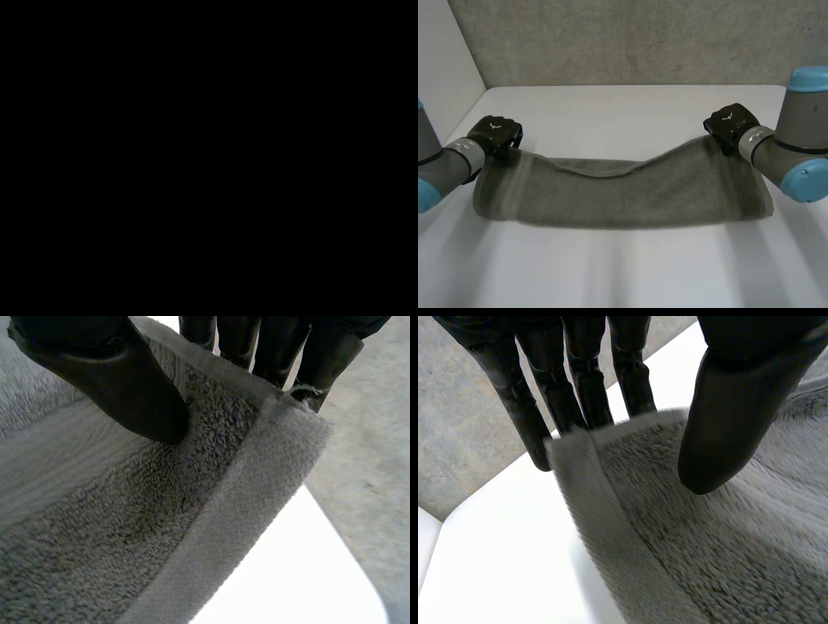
[request] Check: the point at x=694, y=365 nearer than 30 cm to camera? Answer yes or no.
[reply] No
[request] camera distance: the point at x=469, y=454 less than the point at x=693, y=374? Answer yes or no.
[reply] No
[request] How far would I have to move to get from the point at x=453, y=440 to the point at x=701, y=353 in a straight line (cm)? Roughly is fine.
[reply] 52
[request] How far off is the point at x=467, y=423 from whoever took this picture (cm)? Roughly is fine.
[reply] 50
